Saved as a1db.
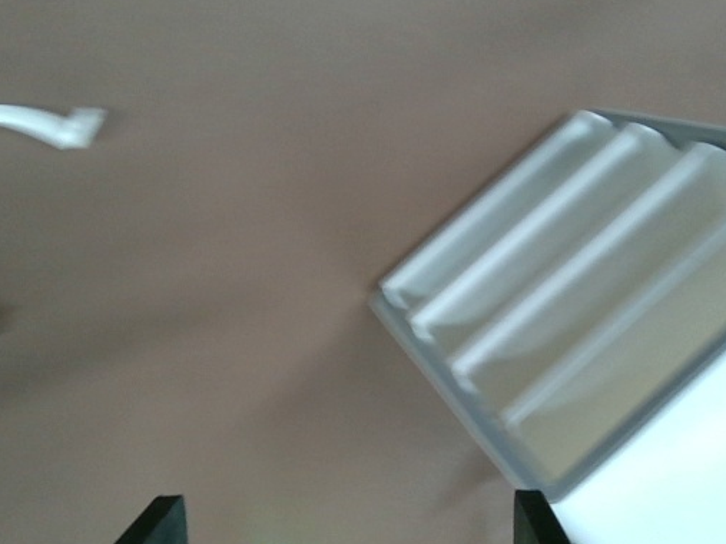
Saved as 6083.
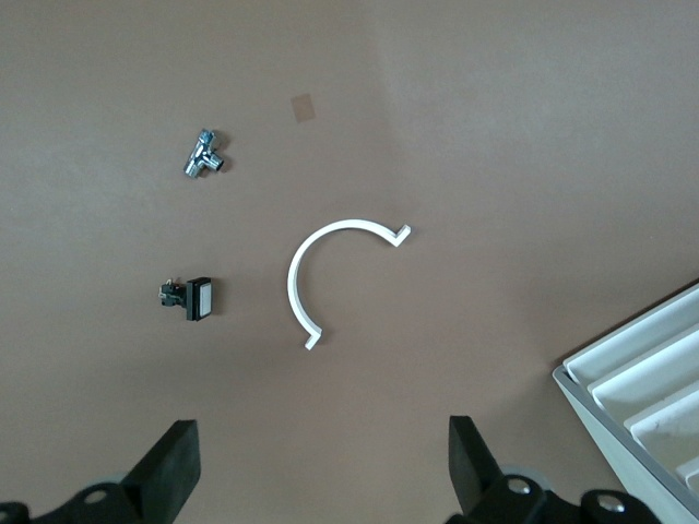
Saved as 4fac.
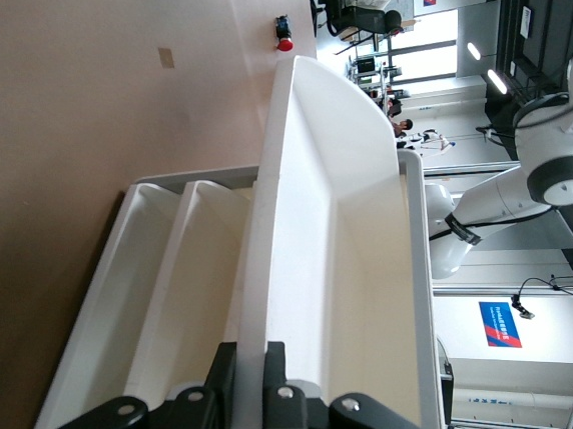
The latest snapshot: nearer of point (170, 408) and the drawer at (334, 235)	point (170, 408)
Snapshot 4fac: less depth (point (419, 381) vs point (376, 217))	point (419, 381)
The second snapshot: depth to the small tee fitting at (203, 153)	507 millimetres
